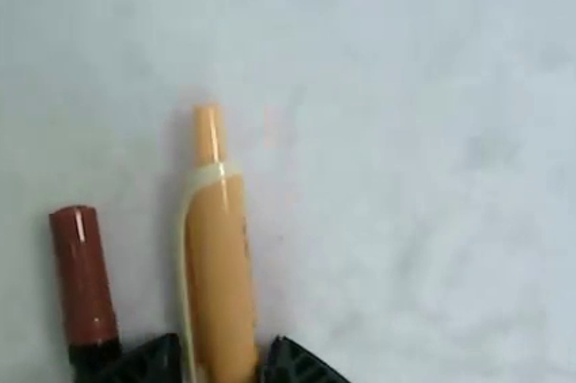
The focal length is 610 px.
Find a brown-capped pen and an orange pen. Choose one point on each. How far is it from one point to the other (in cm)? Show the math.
Brown-capped pen: at (80, 278), depth ≈ 12.6 cm
Orange pen: at (221, 324), depth ≈ 13.2 cm
Gap across the image ≈ 3.1 cm
Depth gap = 13.2 - 12.6 = 0.6 cm
Straight-line distance = √(gap across the image² + depth gap²) = √(3.1² + 0.6²) = 3.2 cm
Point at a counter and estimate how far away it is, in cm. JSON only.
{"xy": [443, 134], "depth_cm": 13.1}
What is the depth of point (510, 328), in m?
0.14
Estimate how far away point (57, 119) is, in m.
0.12
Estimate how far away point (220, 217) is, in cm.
12.7
